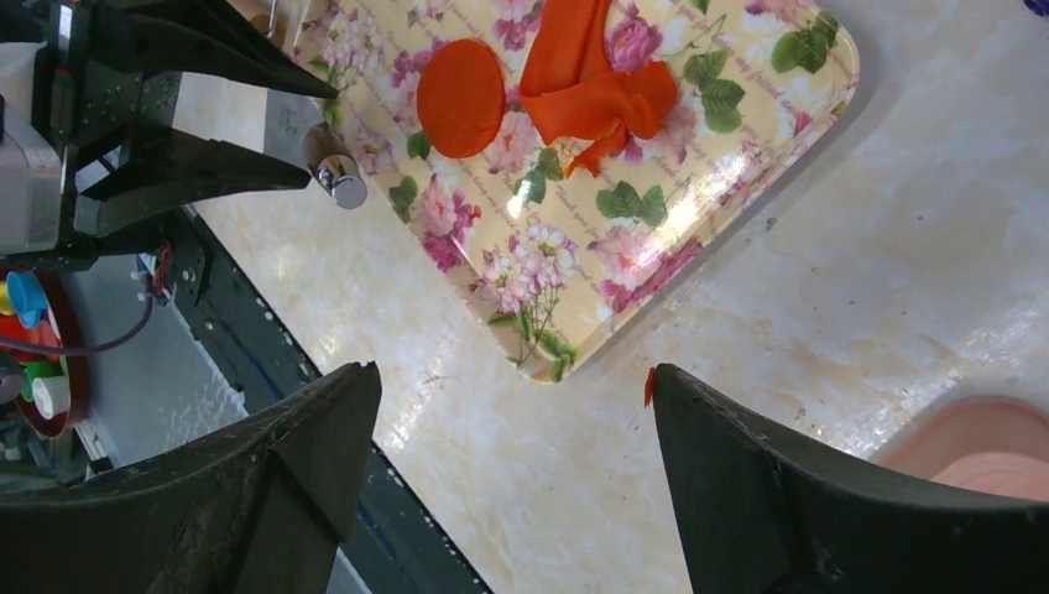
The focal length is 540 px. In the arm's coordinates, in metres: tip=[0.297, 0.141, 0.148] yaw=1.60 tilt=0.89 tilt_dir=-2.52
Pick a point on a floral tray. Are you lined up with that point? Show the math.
Floral tray: pixel (558, 250)
Where the gripper would land if lowered straight down: (672, 305)
Offset right in the picture ≈ -0.062 m
Offset up in the picture ≈ 0.024 m
Picture right, in the arm's axes = (cos(yaw), sin(yaw)) = (cos(1.60), sin(1.60)) = (-0.029, 1.000)
Picture up, in the arm's axes = (-sin(yaw), cos(yaw)) = (-1.000, -0.029)
Move = offset right × picture right + offset up × picture up = -0.062 × (-0.029, 1.000) + 0.024 × (-1.000, -0.029) = (-0.022, -0.063) m
Target = tip + move = (0.297, 0.141) + (-0.022, -0.063) = (0.275, 0.078) m
Distance to move = √((-0.022)² + (-0.063)²) = 0.067 m
Lined up (within 0.02 m)? 0.067 ≥ 0.02, so no
